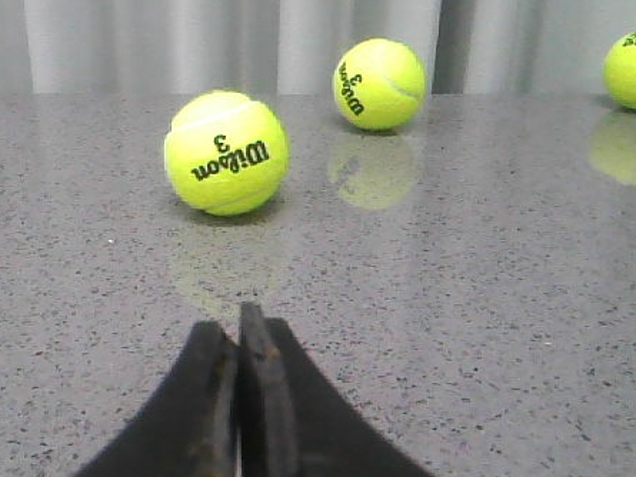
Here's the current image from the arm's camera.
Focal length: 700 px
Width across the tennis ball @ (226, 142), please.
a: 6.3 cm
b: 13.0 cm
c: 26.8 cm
a
